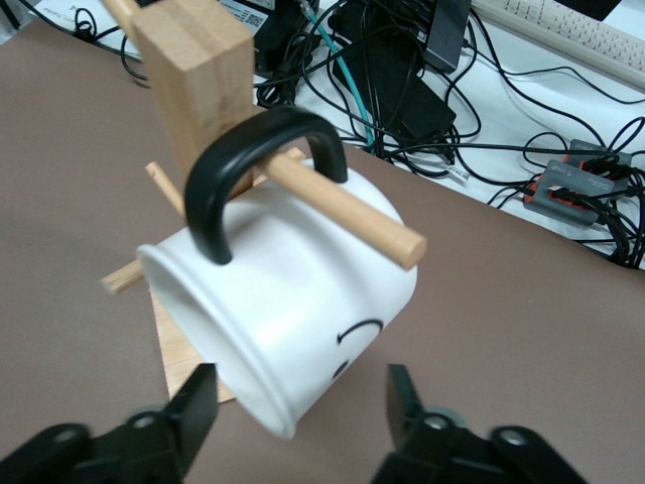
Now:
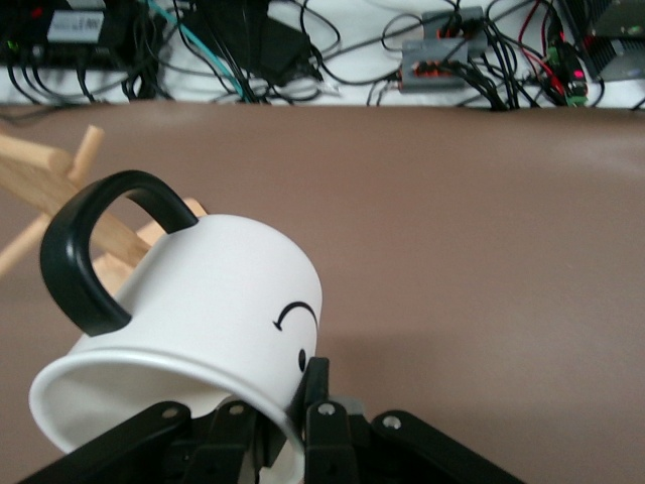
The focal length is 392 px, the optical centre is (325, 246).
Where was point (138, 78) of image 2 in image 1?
[275, 86]
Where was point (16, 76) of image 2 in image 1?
hidden
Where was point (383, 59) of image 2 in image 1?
[515, 167]
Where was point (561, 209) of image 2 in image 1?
out of view
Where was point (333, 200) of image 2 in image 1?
[429, 290]
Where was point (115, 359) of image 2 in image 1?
moved
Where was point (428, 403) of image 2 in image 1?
out of view
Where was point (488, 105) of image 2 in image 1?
[607, 253]
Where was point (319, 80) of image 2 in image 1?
[450, 162]
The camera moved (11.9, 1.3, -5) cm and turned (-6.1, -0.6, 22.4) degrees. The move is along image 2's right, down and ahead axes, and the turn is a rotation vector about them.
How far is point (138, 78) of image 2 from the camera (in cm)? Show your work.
Same point in image 1: (275, 86)
Lens distortion: small
Corrected for the turn = (275, 86) rotated by (6.1, 0.6, -22.4) degrees = (209, 69)
Shift in x = 209 - 138 = 71 px
Pixels from centre = 209 - 325 = -116 px
Depth = (focal length × move right - pixels from centre × move ahead) / shift = (392 × 11.9 - (-116) × (-5)) / 71 = (4664.8 - 580) / 71 = 4084.8 / 71 = 57.5 cm
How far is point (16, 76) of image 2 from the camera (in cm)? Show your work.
Same point in image 1: hidden, so can't triangulate
Estimated depth ≈ 58.0 cm
